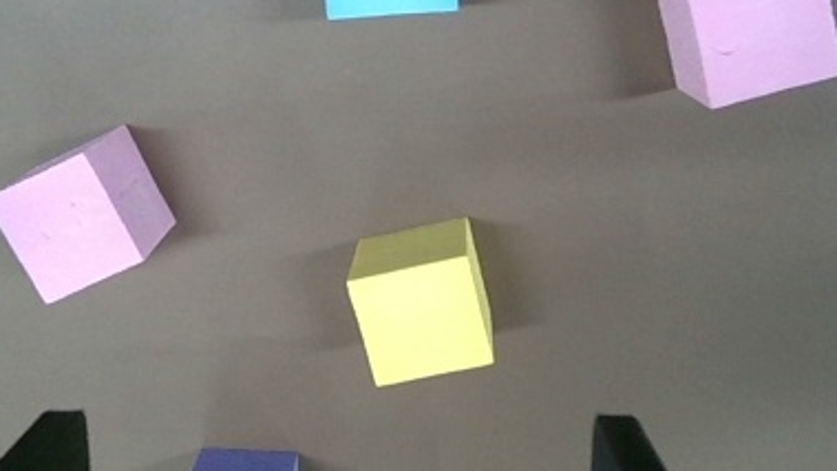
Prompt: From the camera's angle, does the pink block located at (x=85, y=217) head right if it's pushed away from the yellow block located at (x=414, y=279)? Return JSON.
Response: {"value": "no"}

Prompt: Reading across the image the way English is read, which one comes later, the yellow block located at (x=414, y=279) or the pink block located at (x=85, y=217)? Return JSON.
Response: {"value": "the yellow block"}

